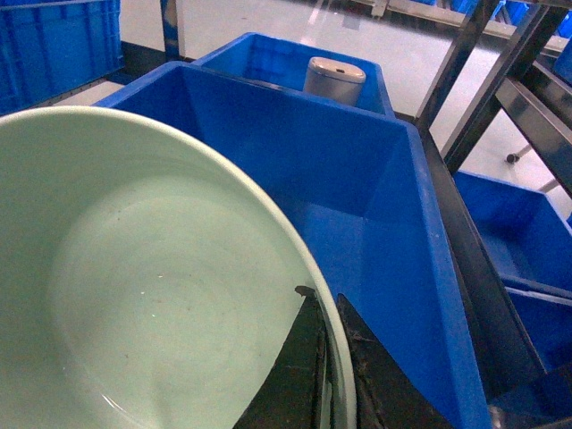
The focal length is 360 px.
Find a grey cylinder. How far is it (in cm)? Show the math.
Position in the image: (334, 80)
Edges: (307, 71), (361, 88)
Span in pixels = √((361 - 307)² + (88 - 71)²) = 57 px
Real span ≈ 13.0 cm
Depth = focal length · real span / span in pixels = 360 · 13.0 / 57 = 82.1 cm
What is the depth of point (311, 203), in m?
0.59
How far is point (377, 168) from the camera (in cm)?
54.0
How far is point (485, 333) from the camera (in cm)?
46.1
